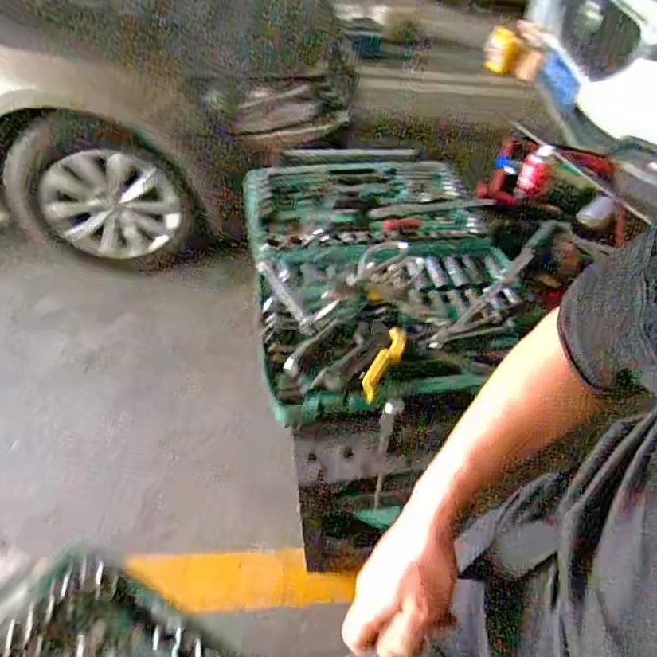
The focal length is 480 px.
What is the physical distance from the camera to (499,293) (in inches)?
29.63

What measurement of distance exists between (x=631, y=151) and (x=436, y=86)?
1265mm

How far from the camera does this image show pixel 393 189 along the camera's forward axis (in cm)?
95.7

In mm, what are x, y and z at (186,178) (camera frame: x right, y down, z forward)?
(-454, -487, 1687)

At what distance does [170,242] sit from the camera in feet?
5.883

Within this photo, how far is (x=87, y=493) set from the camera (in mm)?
1422

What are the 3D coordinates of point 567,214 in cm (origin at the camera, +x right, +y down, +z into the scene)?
(53.3, -25.3, 103.1)

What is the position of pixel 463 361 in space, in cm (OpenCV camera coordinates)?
(19.1, 4.7, 65.4)

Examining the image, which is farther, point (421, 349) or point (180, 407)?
point (180, 407)

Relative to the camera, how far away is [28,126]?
1491 mm

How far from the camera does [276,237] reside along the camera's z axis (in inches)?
33.05

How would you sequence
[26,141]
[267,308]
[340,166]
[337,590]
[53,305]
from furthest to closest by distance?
[53,305] → [26,141] → [337,590] → [340,166] → [267,308]

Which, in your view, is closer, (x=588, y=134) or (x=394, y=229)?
(x=394, y=229)

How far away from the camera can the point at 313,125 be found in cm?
159.8

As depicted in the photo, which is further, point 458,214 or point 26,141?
point 26,141

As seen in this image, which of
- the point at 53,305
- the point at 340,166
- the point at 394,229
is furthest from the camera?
the point at 53,305

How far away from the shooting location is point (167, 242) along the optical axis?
179.1cm

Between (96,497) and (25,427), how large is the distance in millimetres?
354

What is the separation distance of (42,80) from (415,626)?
1.637 metres

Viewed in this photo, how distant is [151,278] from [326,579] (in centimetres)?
120.1

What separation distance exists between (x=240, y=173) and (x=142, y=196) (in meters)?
0.322

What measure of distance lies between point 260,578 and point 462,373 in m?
0.835

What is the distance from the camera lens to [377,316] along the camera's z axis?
712mm
